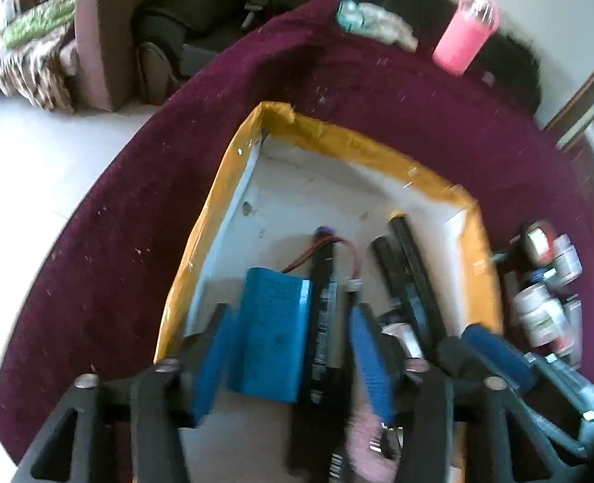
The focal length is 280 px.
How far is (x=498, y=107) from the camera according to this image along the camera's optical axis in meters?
0.437

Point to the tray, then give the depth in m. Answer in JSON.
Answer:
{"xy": [214, 223], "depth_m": 0.128}

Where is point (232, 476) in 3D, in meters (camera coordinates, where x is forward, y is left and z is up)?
(0.104, 0.032, -0.120)

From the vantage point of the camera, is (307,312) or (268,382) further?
(307,312)

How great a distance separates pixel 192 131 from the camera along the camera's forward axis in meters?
0.189

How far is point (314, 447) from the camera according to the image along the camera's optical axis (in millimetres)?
117

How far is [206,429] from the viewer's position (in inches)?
4.45

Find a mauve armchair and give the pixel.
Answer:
[103, 20]

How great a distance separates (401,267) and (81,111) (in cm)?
159.5

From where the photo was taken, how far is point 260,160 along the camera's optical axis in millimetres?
189

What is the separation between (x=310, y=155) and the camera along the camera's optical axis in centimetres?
18.8

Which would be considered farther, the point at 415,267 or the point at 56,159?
the point at 56,159

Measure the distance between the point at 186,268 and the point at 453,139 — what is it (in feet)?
1.121

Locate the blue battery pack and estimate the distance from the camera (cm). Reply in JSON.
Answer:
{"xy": [271, 334], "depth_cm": 13.0}

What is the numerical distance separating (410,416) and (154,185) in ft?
0.588

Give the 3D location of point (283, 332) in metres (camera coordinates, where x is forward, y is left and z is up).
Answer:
(0.132, 0.007, -0.044)

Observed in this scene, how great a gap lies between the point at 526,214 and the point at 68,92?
1.687 meters

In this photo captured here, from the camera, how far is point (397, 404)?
6.7 centimetres

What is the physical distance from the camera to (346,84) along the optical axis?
11.24 inches

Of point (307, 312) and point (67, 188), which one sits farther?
point (67, 188)
